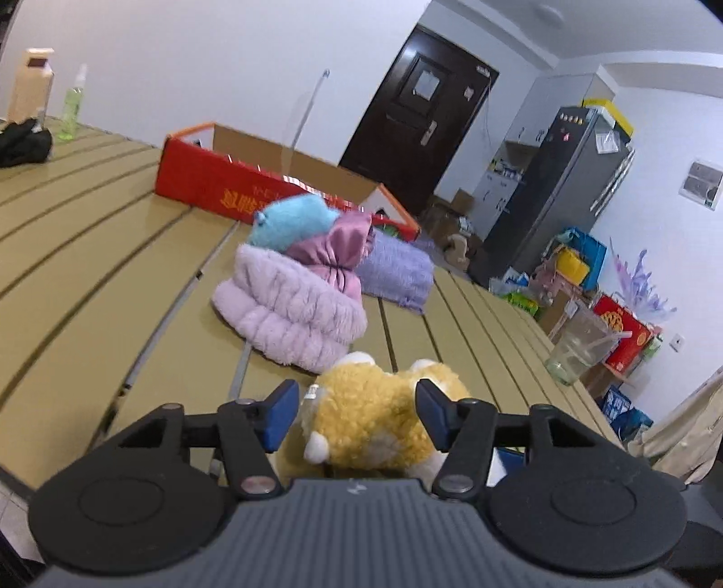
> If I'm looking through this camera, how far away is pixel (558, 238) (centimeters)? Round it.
208
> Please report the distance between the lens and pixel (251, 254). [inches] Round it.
9
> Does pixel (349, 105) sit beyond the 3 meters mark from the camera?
no
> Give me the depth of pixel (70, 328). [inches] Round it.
6
